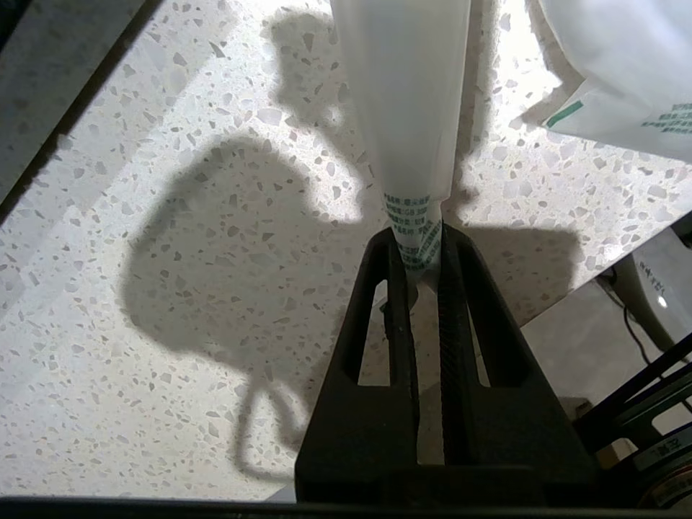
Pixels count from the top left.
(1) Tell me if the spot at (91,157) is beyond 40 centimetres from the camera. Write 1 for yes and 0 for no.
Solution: 0
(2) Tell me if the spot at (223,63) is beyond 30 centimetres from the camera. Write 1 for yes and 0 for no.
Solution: 0
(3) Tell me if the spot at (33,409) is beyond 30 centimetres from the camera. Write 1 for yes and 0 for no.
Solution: 0
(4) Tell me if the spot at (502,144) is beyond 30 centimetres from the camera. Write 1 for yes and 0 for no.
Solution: 0
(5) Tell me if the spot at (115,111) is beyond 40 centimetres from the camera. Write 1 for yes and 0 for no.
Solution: 0
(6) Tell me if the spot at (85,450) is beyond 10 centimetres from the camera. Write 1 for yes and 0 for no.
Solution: 1
